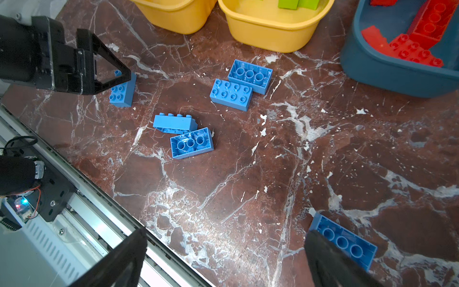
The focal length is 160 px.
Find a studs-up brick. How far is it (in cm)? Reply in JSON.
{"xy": [232, 95], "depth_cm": 25.5}
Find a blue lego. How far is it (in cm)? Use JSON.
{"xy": [357, 248], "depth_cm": 19.2}
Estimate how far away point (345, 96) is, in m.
0.245
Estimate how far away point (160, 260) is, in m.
0.252
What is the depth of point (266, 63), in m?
0.279
